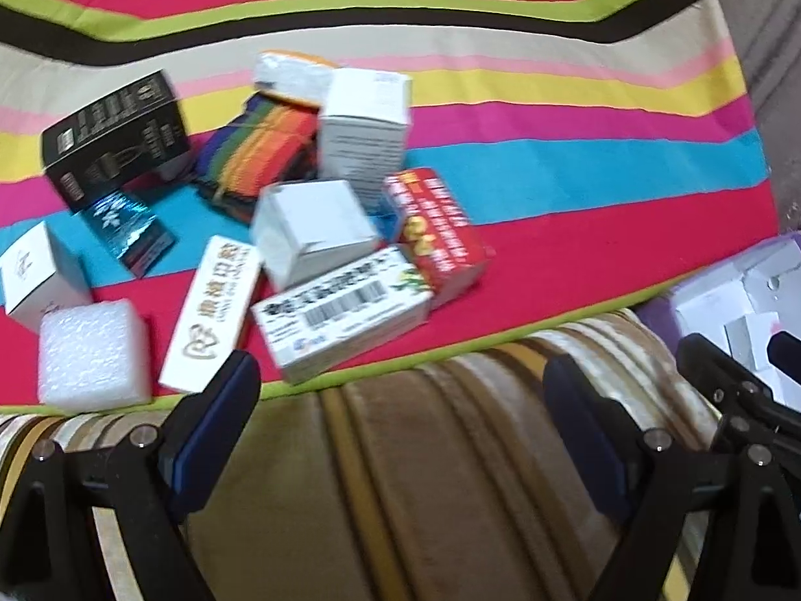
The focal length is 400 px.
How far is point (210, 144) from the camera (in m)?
0.21
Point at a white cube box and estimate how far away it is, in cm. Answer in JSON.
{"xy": [313, 230], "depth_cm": 17.5}
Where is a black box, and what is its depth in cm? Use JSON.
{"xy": [119, 143], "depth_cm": 17.5}
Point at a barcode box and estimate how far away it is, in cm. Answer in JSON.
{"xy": [342, 318], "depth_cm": 17.0}
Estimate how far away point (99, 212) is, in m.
0.19
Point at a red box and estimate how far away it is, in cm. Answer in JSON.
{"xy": [440, 237], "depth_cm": 18.4}
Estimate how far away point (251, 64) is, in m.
0.32
